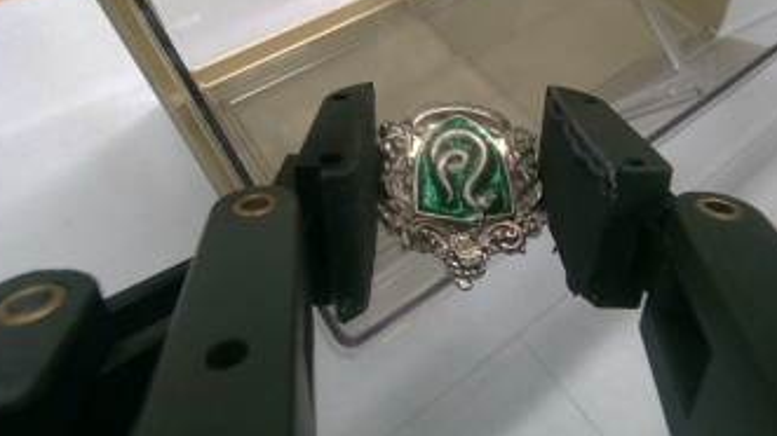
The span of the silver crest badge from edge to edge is 3.0 cm.
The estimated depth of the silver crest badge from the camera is 8.5 cm.
